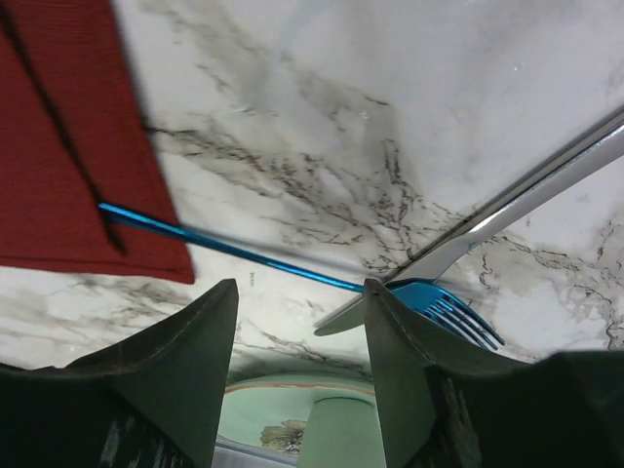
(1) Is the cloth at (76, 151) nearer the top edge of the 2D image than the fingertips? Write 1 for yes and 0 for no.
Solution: 1.
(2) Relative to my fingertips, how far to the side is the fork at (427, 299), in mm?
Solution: My estimate is 65mm to the right.
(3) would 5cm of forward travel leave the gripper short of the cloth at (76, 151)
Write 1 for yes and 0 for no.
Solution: 0
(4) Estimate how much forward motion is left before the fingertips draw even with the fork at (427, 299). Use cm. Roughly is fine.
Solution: Approx. 2cm.
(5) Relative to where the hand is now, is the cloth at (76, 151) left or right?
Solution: That's left.
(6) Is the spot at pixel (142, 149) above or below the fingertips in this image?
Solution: The spot at pixel (142, 149) appears above the fingertips in the image.
